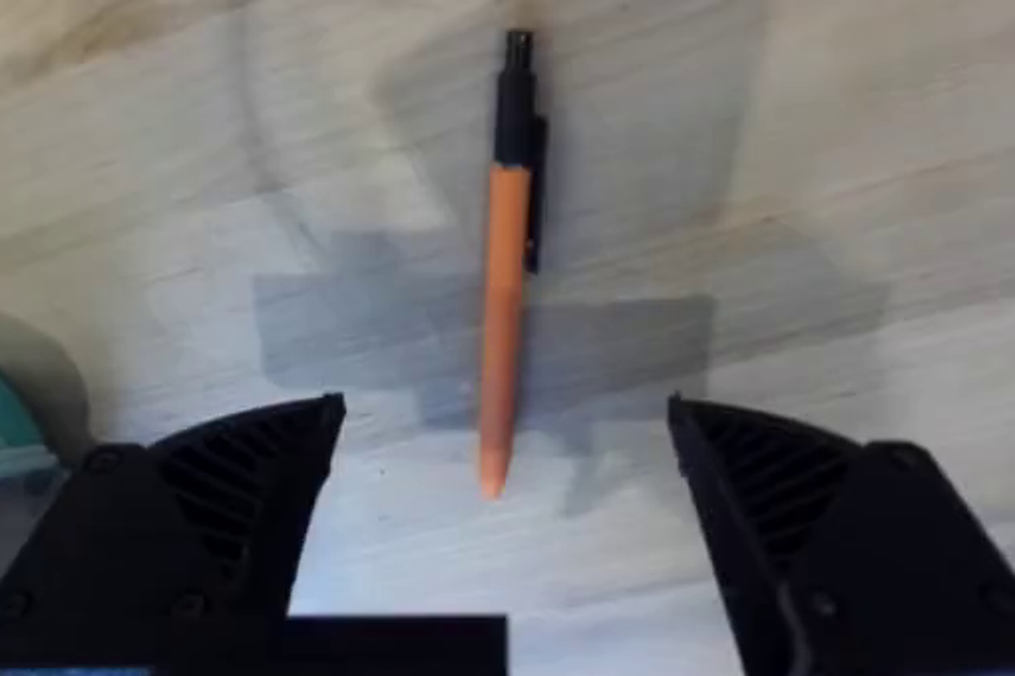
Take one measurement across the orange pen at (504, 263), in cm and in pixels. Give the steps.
Actual size ≈ 1.5 cm
Edge pixels: (485, 262), (537, 266)
Size in the image = sqrt((537 - 485)^2 + (266 - 262)^2) = 52 px
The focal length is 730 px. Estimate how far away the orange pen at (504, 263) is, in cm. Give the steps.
Distance = focal length * actual size / size in the image = 730 * 1.5 / 52 = 21.1 cm
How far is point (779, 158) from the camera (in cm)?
19.7
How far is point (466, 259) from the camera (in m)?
0.21
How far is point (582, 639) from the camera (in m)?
0.29
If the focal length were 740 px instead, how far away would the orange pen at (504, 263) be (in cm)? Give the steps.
Distance = focal length * actual size / size in the image = 740 * 1.5 / 52 = 21.3 cm
